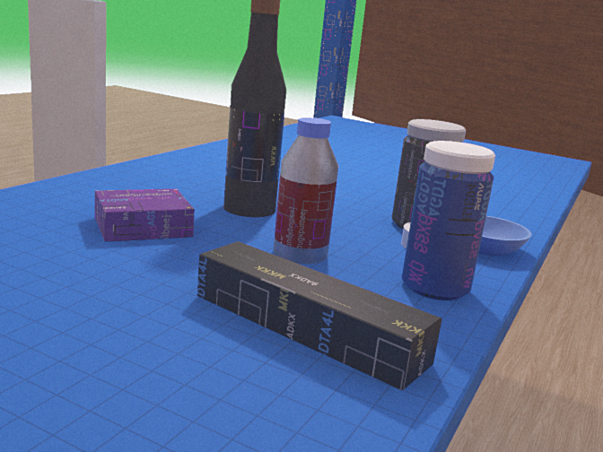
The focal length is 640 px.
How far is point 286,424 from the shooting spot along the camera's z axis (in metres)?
0.365

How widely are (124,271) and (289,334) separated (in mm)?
168

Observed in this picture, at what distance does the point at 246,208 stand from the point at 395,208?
0.547 feet

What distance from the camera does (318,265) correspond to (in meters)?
0.594

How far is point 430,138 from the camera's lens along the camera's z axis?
2.213 feet

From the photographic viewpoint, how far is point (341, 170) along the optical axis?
0.954 m

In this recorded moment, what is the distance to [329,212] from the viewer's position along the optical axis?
23.28 inches

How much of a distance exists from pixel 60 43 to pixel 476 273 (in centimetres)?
181.5

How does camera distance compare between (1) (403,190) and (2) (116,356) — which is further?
(1) (403,190)

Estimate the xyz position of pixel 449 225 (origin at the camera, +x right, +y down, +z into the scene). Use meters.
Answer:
(0.119, 0.000, 0.521)

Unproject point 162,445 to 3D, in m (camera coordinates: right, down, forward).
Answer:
(-0.073, 0.115, 0.337)

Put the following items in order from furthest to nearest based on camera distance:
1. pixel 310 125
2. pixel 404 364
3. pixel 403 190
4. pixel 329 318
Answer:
pixel 403 190
pixel 310 125
pixel 329 318
pixel 404 364

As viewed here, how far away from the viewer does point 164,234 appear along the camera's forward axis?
0.618 metres

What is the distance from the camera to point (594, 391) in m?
1.830

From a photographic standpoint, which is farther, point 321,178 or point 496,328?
point 321,178

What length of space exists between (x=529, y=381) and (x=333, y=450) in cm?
165.9

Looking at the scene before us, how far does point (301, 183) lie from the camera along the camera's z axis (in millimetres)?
571
